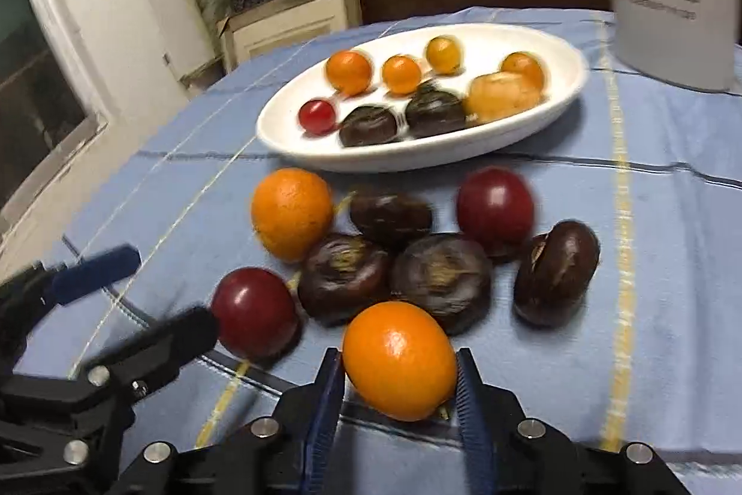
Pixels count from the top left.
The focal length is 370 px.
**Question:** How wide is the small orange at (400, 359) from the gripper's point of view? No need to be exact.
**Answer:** 3 cm

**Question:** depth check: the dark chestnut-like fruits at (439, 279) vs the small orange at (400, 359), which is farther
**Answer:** the dark chestnut-like fruits

